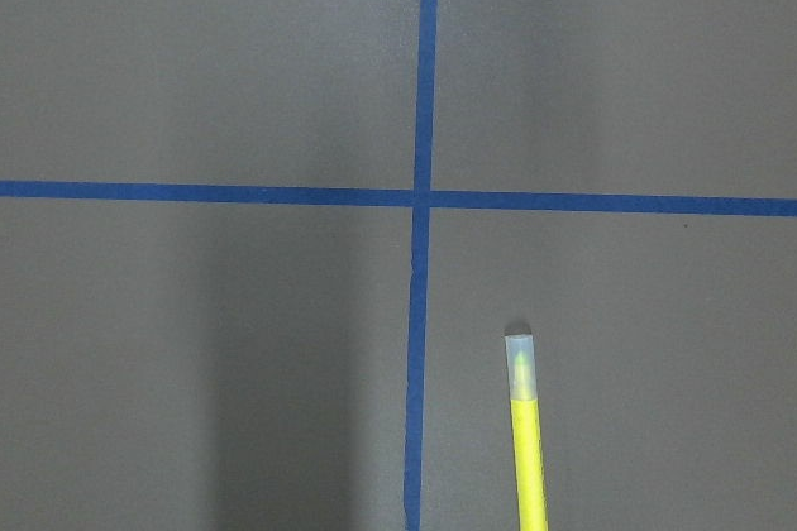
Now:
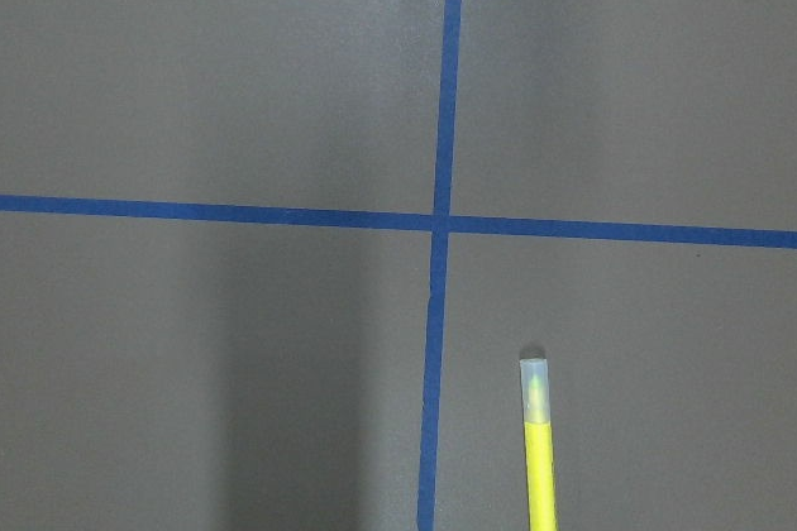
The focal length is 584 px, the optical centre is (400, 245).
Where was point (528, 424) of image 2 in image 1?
[514, 401]
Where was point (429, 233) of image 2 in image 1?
[410, 208]
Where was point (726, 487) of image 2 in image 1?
[719, 462]
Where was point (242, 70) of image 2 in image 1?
[215, 45]
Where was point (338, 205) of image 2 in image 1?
[316, 182]
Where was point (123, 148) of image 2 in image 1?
[96, 129]
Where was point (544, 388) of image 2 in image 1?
[530, 365]
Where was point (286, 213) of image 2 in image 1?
[264, 191]
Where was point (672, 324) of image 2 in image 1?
[661, 297]
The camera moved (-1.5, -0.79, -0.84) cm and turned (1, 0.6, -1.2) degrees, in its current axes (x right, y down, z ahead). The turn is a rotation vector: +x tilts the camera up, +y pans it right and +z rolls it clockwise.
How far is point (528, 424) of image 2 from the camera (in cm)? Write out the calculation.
Match in image 1: (514, 401)
Lens distortion: small
With the camera's turn undone = (514, 401) rotated by (-1, -0.6, 1.2) degrees = (505, 414)
Shift in x = 505 − 528 = -23 px
Pixels from centre = 505 − 400 = 105 px
Depth = (focal length × move right − pixels from centre × move ahead) / shift = (584 × (-1.5) − 105 × (-0.84)) / (-23) = (-876 − (-88.2)) / (-23) = -787.8 / (-23) = 34.3 cm
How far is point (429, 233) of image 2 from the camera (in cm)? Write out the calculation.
Match in image 1: (410, 208)
Lens distortion: small
With the camera's turn undone = (410, 208) rotated by (-1, -0.6, 1.2) degrees = (405, 218)
Shift in x = 405 − 429 = -24 px
Pixels from centre = 405 − 400 = 5 px
Depth = (focal length × move right − pixels from centre × move ahead) / shift = (584 × (-1.5) − 5 × (-0.84)) / (-24) = (-876 − (-4.2)) / (-24) = -871.8 / (-24) = 36.3 cm
